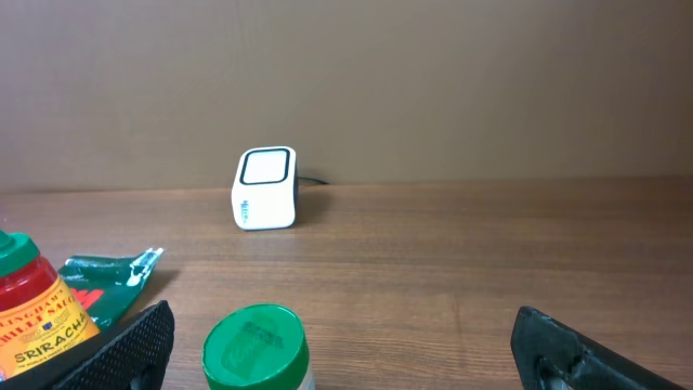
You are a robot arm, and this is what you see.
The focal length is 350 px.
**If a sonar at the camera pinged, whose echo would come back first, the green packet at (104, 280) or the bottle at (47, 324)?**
The bottle

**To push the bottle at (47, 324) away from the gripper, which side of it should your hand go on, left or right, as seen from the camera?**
Right

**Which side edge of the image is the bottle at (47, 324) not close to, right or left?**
Right

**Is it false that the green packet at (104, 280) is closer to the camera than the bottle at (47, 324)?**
Yes

